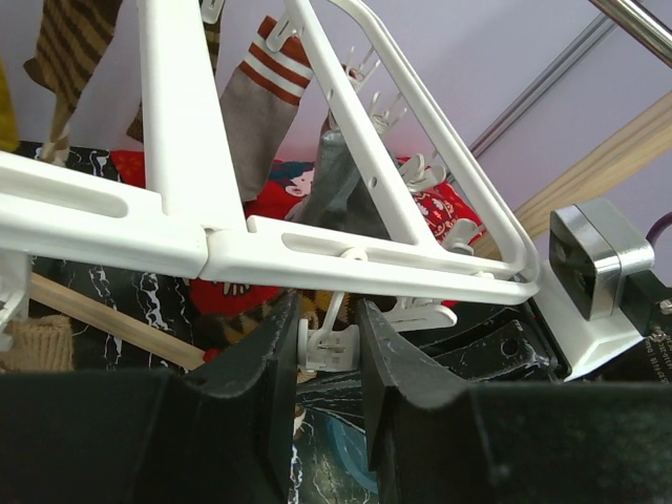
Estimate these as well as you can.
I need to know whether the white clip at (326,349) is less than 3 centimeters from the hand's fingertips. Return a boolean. true
